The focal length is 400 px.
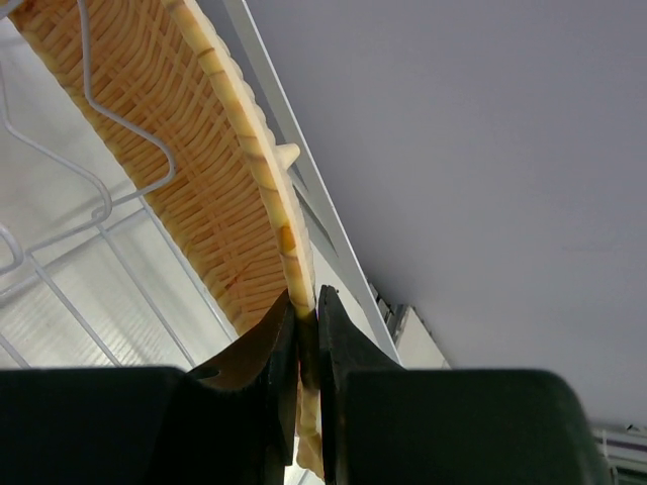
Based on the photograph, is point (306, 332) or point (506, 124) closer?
point (306, 332)

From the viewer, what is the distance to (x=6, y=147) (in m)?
0.198

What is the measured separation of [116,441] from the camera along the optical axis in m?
0.030

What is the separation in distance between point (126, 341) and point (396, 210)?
0.275 metres

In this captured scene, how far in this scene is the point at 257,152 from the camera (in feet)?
0.348

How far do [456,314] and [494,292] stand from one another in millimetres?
73

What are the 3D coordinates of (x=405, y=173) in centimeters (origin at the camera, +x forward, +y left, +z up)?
(37.1, -7.5, 6.7)

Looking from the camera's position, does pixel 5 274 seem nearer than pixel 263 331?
No

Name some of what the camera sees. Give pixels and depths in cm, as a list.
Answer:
- woven orange-yellow plate (172, 152): 16.8 cm

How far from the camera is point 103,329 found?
0.226 meters

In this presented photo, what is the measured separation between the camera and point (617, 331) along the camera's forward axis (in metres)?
0.414

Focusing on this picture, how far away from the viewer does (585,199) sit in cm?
32.0

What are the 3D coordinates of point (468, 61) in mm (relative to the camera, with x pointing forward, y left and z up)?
(277, -100, 129)

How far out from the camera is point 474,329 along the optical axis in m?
0.516

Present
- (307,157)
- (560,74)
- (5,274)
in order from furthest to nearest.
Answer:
1. (307,157)
2. (560,74)
3. (5,274)

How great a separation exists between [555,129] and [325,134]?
0.619ft

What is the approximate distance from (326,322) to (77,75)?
151 mm

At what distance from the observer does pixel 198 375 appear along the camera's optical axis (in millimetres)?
71
